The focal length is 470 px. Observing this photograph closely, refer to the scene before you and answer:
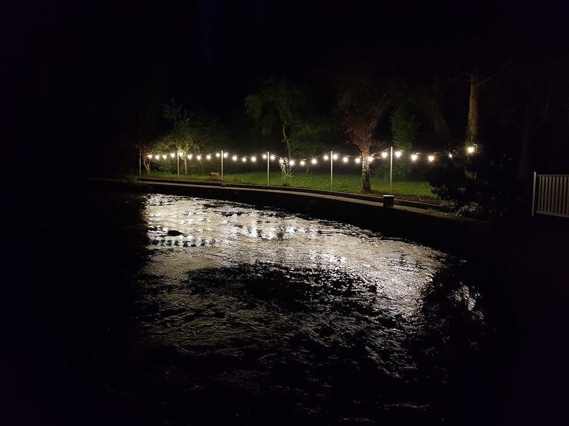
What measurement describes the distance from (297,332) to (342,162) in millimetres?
30162

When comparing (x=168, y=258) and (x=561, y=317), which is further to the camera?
(x=168, y=258)

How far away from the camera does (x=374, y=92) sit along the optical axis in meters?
19.7

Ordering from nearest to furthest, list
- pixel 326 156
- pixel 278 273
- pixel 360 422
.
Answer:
pixel 360 422 → pixel 278 273 → pixel 326 156

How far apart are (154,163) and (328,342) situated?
3231cm

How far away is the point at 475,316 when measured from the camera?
17.8ft

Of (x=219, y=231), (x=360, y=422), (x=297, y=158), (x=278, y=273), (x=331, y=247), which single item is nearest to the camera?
(x=360, y=422)

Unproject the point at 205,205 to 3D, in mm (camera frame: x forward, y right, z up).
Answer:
(17531, -2905, 274)

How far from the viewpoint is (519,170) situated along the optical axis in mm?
20609

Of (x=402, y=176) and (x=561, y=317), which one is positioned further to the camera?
(x=402, y=176)

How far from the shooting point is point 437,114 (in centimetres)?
2356

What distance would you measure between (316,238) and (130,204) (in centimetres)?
961

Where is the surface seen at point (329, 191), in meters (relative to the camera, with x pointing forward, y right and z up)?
(19.56, 1.85, 0.89)

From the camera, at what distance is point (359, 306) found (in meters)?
5.73

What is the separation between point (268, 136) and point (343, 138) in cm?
545

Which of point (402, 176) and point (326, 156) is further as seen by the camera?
point (402, 176)

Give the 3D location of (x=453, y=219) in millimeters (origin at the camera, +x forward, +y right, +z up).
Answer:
(12023, 4292, -158)

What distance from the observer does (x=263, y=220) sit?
13586 millimetres

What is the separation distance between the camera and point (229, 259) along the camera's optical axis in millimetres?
8305

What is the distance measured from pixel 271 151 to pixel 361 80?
53.7ft

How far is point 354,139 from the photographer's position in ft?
65.6

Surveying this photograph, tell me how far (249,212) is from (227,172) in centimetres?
1891

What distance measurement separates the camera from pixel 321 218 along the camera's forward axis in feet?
46.4
